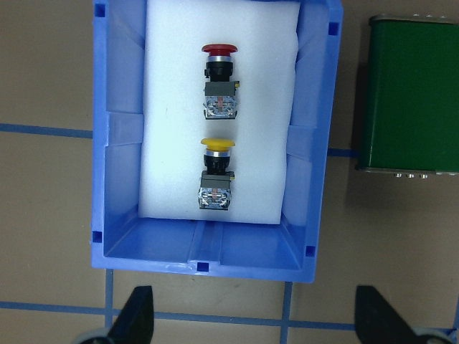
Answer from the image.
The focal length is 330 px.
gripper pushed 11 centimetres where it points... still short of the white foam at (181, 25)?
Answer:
yes
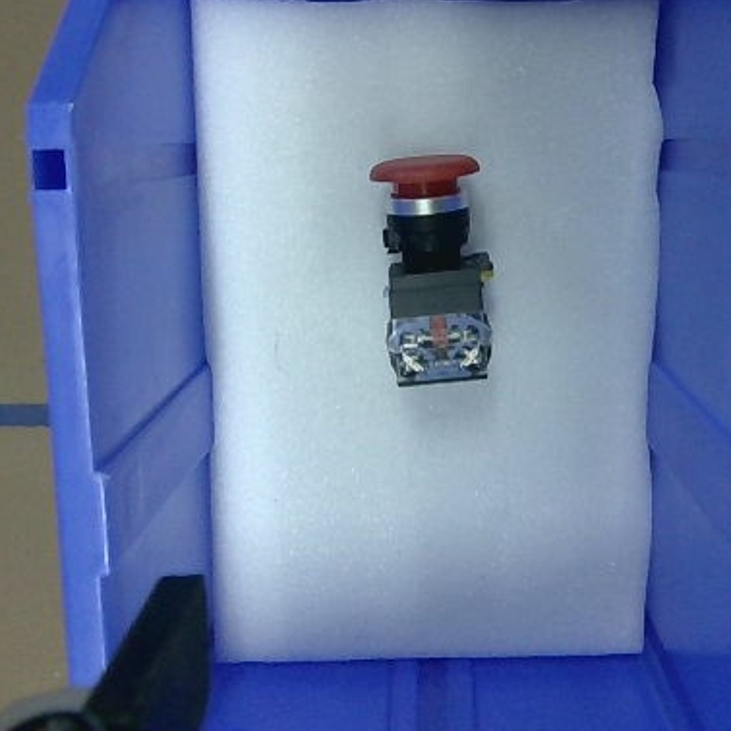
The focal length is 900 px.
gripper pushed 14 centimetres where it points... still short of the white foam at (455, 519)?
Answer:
yes
